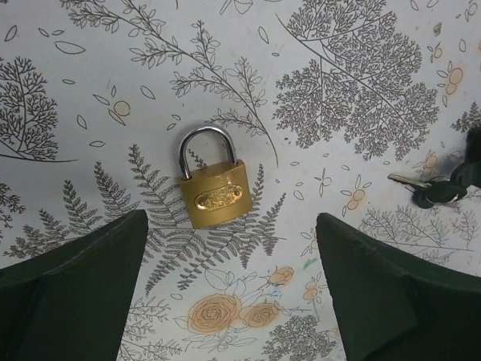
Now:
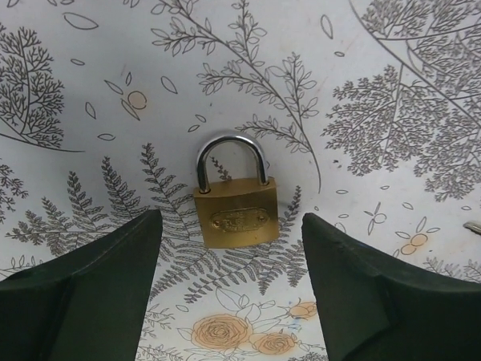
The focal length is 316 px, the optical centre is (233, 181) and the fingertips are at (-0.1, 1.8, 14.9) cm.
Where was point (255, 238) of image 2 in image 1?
[234, 212]
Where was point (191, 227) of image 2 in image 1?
[177, 215]
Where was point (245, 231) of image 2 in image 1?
[225, 207]
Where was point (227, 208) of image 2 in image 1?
[208, 189]
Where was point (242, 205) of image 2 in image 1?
[220, 184]
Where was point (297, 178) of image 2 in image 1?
[258, 157]
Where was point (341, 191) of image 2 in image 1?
[294, 163]
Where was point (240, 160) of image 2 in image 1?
[212, 149]
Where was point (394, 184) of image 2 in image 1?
[332, 151]
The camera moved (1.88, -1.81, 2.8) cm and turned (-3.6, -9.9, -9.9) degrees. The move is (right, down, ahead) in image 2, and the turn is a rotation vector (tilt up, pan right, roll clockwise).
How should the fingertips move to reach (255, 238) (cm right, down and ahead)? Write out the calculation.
In image 1: (234, 212)
Lens distortion: small
With the camera's turn undone = (234, 212) rotated by (3.6, 9.9, 9.9) degrees = (285, 197)
Parallax in y = 197 − 238 = -41 px
Pixels from centre = 197 − 181 = 16 px
Depth = (focal length × move down − pixels from centre × move ahead) / parallax = (316 × (-1.81) − 16 × 2.8) / (-41) = (-571.96 − 44.8) / (-41) = -616.76 / (-41) = 15.0 cm
Right of the camera = (x − centre x) × depth / focal length = (255 − 233) × 15.0 / 316 = 1.0 cm
Down from the camera = (y − centre y) × depth / focal length = (238 − 181) × 15.0 / 316 = 2.7 cm
From the fingertips = (right, down, depth) − fingertips = (1.0, 2.7, 15.0) − (-0.1, 1.8, 14.9) = (1.1, 0.9, 0.1) cm
If I closed now, would that point be between the fingertips? yes
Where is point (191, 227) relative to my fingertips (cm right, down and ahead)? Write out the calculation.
In image 1: (177, 215)
Lens distortion: small
With the camera's turn undone = (177, 215) rotated by (3.6, 9.9, 9.9) degrees = (229, 189)
Parallax in x = 229 − 191 = 38 px
Pixels from centre = 229 − 233 = -4 px
Depth = (focal length × move right − pixels from centre × move ahead) / parallax = (316 × 1.88 − (-4) × 2.8) / 38 = (594.08 − (-11.2)) / 38 = 605.28 / 38 = 15.9 cm
Right of the camera = (x − centre x) × depth / focal length = (191 − 233) × 15.9 / 316 = -2.1 cm
Down from the camera = (y − centre y) × depth / focal length = (227 − 181) × 15.9 / 316 = 2.3 cm
From the fingertips = (right, down, depth) − fingertips = (-2.1, 2.3, 15.9) − (-0.1, 1.8, 14.9) = (-2.0, 0.5, 1.0) cm
If I closed now, would that point be between the fingertips? maybe
